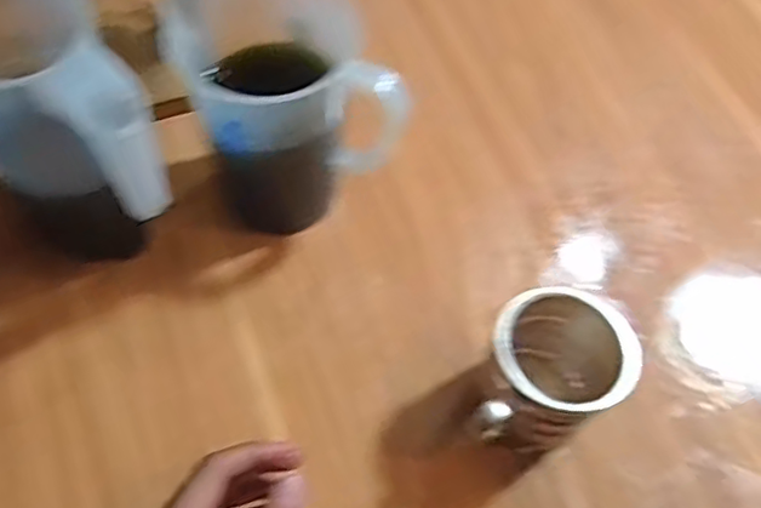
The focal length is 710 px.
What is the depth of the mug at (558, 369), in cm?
43.5
